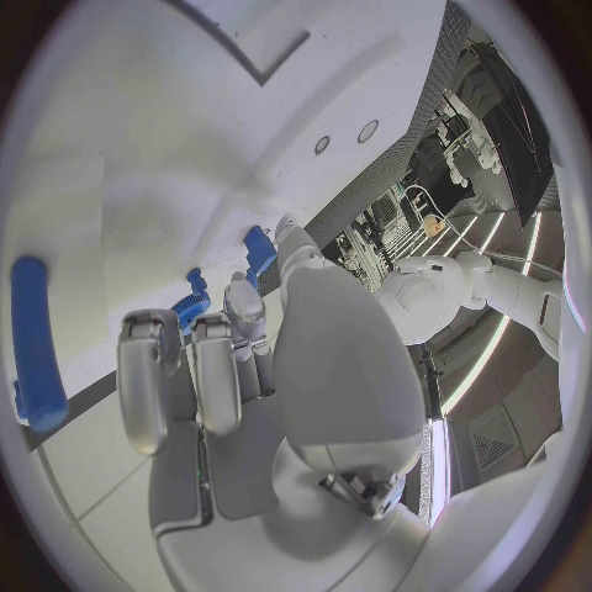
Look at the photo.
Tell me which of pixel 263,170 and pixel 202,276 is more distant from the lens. pixel 202,276
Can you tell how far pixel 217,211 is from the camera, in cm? 9.0 cm
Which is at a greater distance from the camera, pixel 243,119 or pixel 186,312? pixel 186,312
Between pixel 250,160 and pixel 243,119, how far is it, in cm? 2.3 cm
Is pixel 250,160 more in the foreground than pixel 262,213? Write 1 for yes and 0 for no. 1
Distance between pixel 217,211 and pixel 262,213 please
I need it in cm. 4.3 cm
